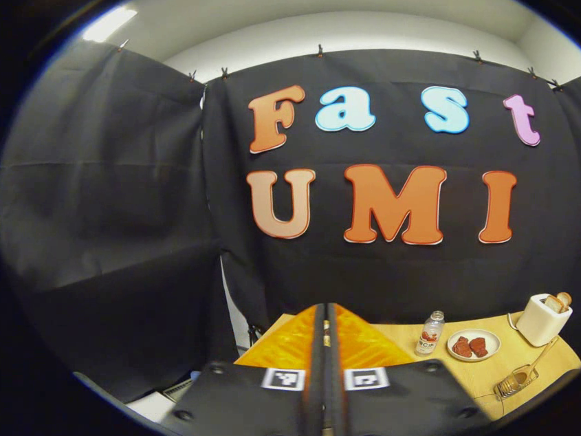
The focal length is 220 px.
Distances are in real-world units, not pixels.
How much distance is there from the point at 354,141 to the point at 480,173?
477 millimetres

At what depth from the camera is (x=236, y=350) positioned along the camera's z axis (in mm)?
1152

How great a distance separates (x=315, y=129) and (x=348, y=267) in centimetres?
61.6

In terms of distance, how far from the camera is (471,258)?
555 millimetres

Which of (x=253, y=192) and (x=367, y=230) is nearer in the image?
(x=367, y=230)

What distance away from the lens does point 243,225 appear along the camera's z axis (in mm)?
1065

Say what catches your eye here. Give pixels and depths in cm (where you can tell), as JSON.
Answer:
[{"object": "white toaster", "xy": [540, 323]}, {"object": "wooden spoon", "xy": [536, 361]}, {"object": "plate", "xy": [490, 338]}, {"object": "small bottle", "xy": [430, 333], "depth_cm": 42.3}, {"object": "small chopstick holder", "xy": [513, 383]}]

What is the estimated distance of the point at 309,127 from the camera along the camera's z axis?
803 millimetres

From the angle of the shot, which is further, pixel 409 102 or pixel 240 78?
pixel 240 78

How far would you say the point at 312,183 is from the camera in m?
0.809

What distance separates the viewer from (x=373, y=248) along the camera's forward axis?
0.726 m

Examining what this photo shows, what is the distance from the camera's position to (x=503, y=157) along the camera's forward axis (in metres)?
0.466

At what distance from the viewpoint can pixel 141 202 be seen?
678 millimetres

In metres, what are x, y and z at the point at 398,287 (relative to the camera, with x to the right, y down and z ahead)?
(0.381, 0.293, 0.689)

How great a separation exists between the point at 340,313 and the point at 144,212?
2.661 feet

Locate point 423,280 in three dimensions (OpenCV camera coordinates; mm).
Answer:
(460, 260, 645)

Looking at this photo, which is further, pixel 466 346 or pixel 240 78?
pixel 240 78

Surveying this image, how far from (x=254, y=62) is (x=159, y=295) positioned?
145.6cm
